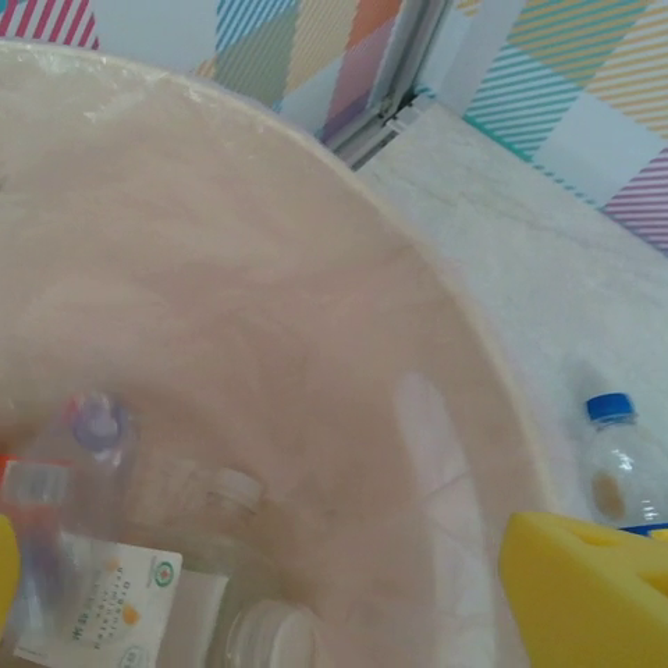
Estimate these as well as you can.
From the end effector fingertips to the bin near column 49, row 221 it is 15.3 cm.
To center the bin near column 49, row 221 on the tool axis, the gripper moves 7.6 cm to the left and 2.2 cm up.
